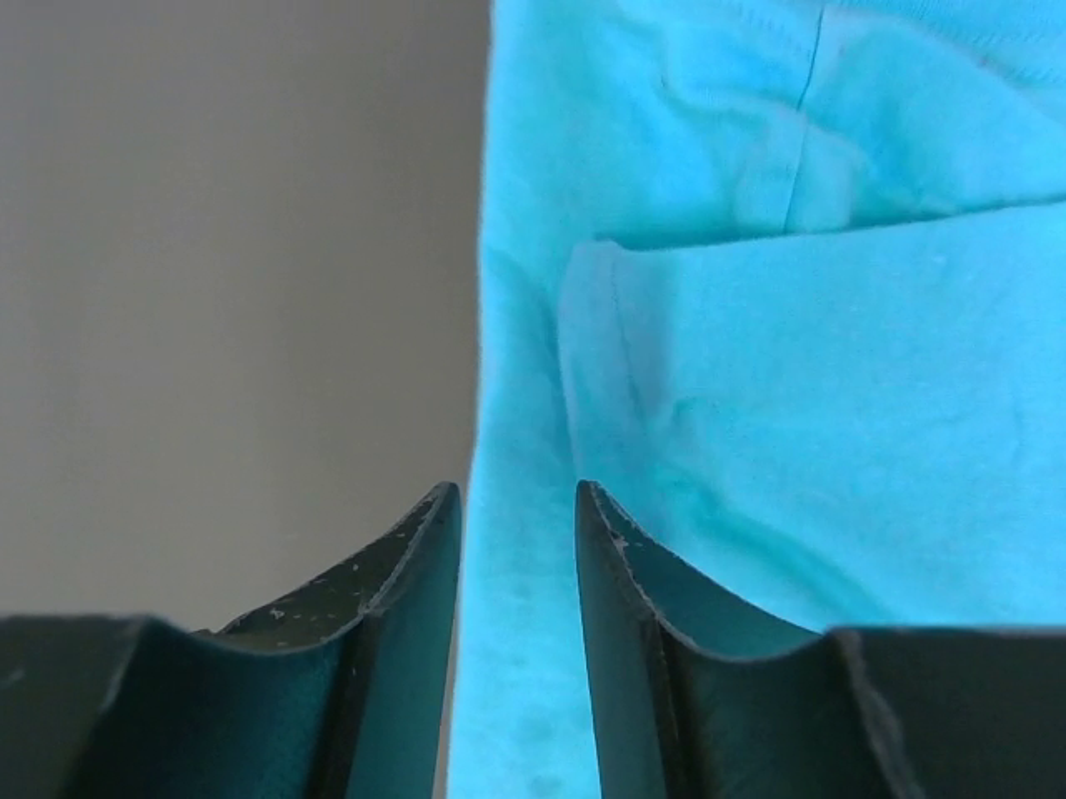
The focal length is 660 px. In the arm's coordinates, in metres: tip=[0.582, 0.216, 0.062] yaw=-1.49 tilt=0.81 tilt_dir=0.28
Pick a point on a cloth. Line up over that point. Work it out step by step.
Cloth: at (775, 217)
Where the gripper would land: (533, 476)
Error right in the image ≈ 0.057 m
Error up in the image ≈ 0.064 m
Image right, in the arm's axes = (cos(yaw), sin(yaw)) = (cos(-1.49), sin(-1.49)) = (0.081, -0.997)
Image up, in the arm's axes = (-sin(yaw), cos(yaw)) = (0.997, 0.081)
Move = error right × image right + error up × image up = 0.057 × (0.081, -0.997) + 0.064 × (0.997, 0.081) = (0.068, -0.052) m
New position = tip + move = (0.582, 0.216) + (0.068, -0.052) = (0.650, 0.164) m
Length of the move = √(0.068² + (-0.052)²) = 0.086 m
Lined up before moving (within 0.02 m)? 0.086 ≥ 0.02, so no
